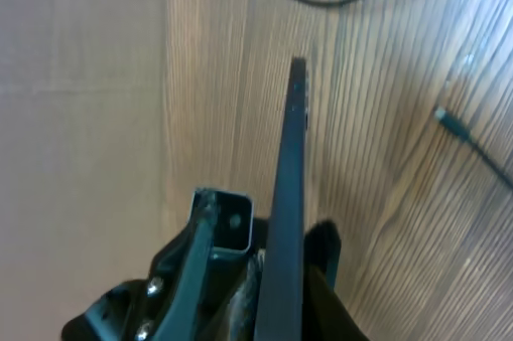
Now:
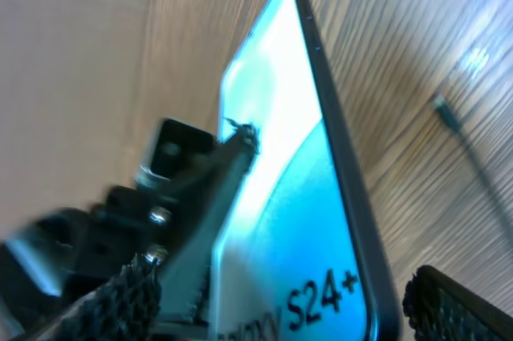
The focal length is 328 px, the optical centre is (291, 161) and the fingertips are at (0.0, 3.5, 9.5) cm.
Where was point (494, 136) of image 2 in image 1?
[505, 135]
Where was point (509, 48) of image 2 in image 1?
[495, 49]
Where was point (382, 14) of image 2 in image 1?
[367, 42]
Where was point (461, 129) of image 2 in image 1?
[470, 134]
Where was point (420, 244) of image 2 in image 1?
[459, 258]
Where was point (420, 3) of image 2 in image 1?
[400, 26]
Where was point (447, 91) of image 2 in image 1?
[447, 101]
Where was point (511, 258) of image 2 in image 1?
out of view
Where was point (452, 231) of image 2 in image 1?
[488, 239]
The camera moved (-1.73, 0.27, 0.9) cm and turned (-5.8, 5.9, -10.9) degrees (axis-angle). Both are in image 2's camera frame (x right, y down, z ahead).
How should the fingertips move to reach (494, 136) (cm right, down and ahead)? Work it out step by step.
Match in image 1: (505, 135)
Lens distortion: small
With the camera's turn undone = (505, 135) rotated by (5.8, -5.9, 10.9) degrees = (465, 140)
Parallax in x = 465 - 494 = -29 px
Pixels from centre = 465 - 291 = 174 px
Depth = (focal length * move right - pixels from centre * move ahead) / parallax = (328 * (-1.73) - 174 * 0.9) / (-29) = (-567.44 - 156.6) / (-29) = -724.04 / (-29) = 25.0 cm
Right of the camera = (x - centre x) * depth / focal length = (494 - 291) * 25.0 / 328 = 15.5 cm
Down from the camera = (y - centre y) * depth / focal length = (136 - 161) * 25.0 / 328 = -1.9 cm
From the fingertips = (right, down, depth) - fingertips = (15.5, -1.9, 25.0) - (0.0, 3.5, 9.5) = (15.5, -5.4, 15.5) cm
Is that point where the fingertips would close? no
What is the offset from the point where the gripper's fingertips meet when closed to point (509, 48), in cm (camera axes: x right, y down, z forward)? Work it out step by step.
Match in image 1: (495, 49)
Lens distortion: small
With the camera's turn undone = (495, 49) rotated by (5.8, -5.9, 10.9) degrees = (476, 56)
Parallax in x = 476 - 509 = -33 px
Pixels from centre = 476 - 291 = 185 px
Depth = (focal length * move right - pixels from centre * move ahead) / parallax = (328 * (-1.73) - 185 * 0.9) / (-33) = (-567.44 - 166.5) / (-33) = -733.94 / (-33) = 22.2 cm
Right of the camera: about 15.0 cm
Down from the camera: about -7.7 cm
From the fingertips = (right, down, depth) - fingertips = (15.0, -7.7, 22.2) - (0.0, 3.5, 9.5) = (15.0, -11.2, 12.7) cm
Is that point where the fingertips would close? no
